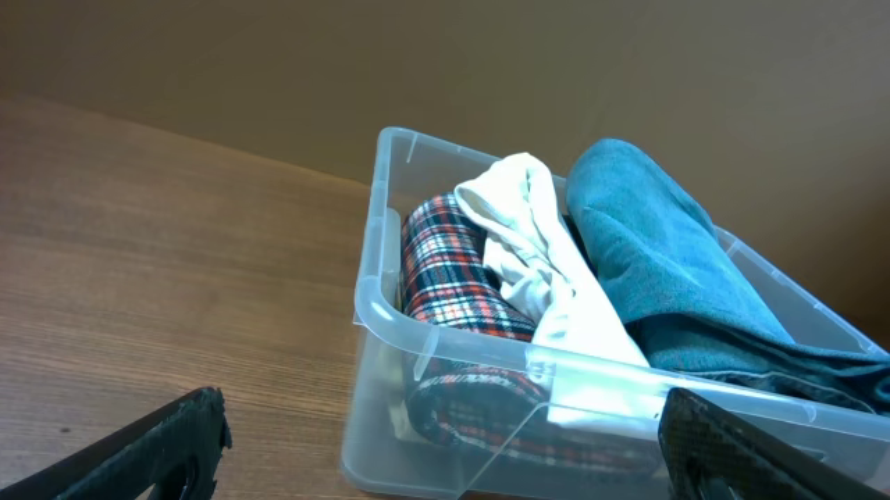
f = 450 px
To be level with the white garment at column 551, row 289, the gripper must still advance 17.2cm.
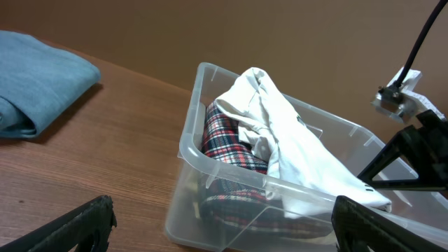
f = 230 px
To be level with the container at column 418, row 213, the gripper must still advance 17.5cm.
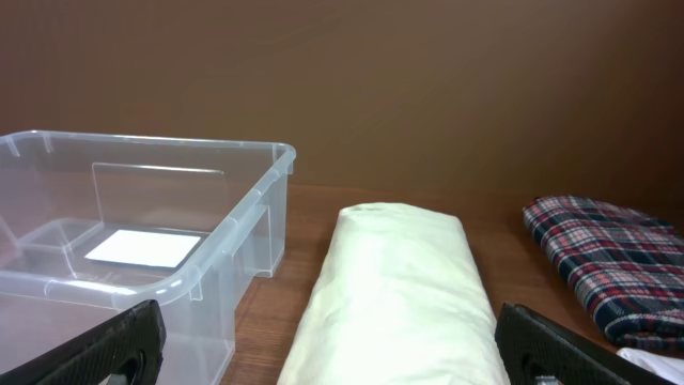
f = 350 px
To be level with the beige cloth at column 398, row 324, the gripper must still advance 13.3cm.
